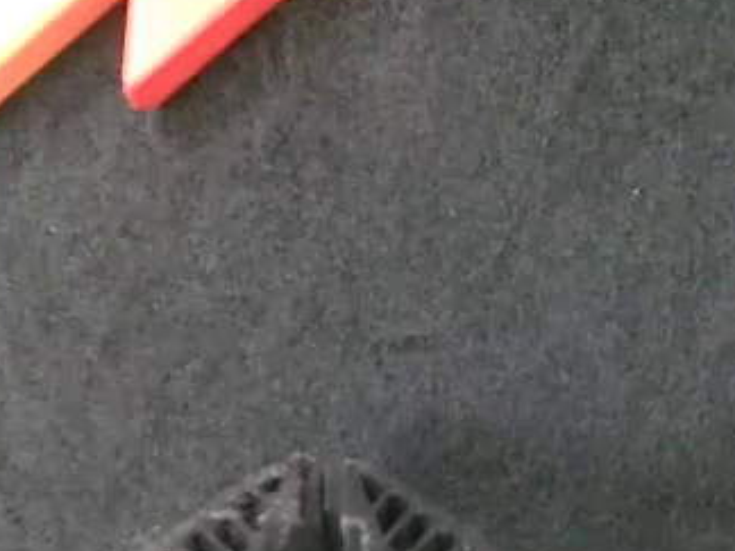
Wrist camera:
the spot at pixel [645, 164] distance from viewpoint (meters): 0.14
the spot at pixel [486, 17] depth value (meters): 0.14
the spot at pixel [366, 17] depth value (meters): 0.14
